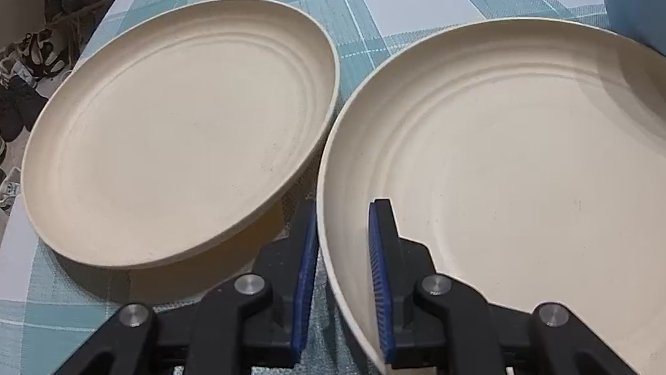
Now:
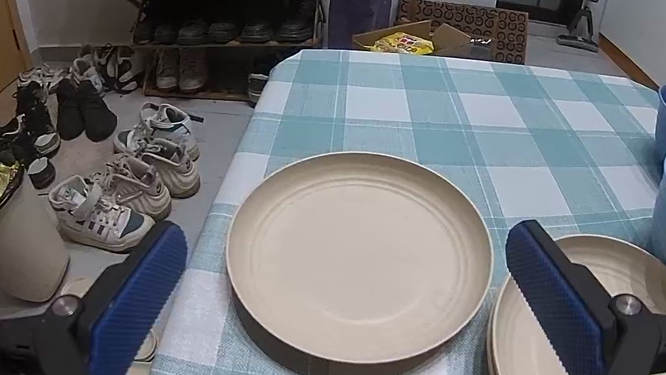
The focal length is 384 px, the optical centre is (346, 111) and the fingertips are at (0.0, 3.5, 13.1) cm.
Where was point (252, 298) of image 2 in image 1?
[45, 219]
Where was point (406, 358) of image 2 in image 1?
[218, 245]
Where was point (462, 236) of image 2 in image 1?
[309, 66]
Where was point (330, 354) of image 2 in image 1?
[129, 262]
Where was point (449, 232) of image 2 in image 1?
[294, 66]
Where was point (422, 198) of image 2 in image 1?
[261, 37]
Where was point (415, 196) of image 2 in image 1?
[252, 38]
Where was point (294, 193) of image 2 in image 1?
[112, 79]
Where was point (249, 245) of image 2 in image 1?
[58, 153]
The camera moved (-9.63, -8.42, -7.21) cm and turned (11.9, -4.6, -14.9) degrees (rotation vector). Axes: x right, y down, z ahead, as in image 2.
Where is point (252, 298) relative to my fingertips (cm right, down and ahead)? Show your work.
Match in image 1: (45, 219)
Lens distortion: too large to triangulate
Depth ≈ 23.0 cm
Right of the camera ≈ -6.3 cm
Down from the camera ≈ 12.5 cm
From the fingertips = (right, down, depth) − fingertips = (-6.3, 12.5, 23.0) − (0.0, 3.5, 13.1) = (-6.3, 9.0, 9.9) cm
Would the fingertips close on that exact spot? no
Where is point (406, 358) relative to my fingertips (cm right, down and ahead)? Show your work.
Match in image 1: (218, 245)
Lens distortion: too large to triangulate
Depth ≈ 19.2 cm
Right of the camera ≈ 3.6 cm
Down from the camera ≈ 14.7 cm
From the fingertips = (right, down, depth) − fingertips = (3.6, 14.7, 19.2) − (0.0, 3.5, 13.1) = (3.6, 11.2, 6.1) cm
Would the fingertips close on that exact spot? no
